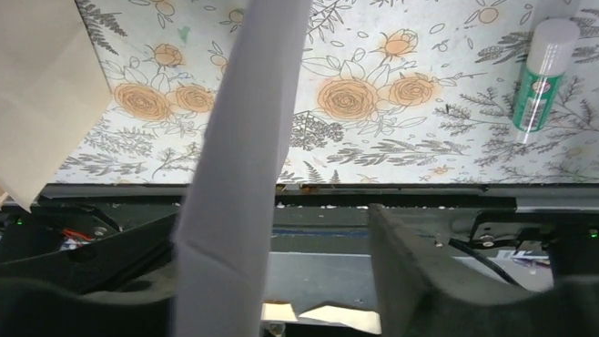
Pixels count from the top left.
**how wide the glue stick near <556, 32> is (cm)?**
1.9 centimeters

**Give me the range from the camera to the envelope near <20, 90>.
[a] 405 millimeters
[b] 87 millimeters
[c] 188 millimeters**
[c] 188 millimeters

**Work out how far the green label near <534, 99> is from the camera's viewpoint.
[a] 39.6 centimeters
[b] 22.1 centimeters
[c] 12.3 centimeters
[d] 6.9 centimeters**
[b] 22.1 centimeters

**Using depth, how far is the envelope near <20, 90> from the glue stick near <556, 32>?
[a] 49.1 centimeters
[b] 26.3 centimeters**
[b] 26.3 centimeters

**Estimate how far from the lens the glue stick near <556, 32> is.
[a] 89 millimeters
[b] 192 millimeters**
[b] 192 millimeters

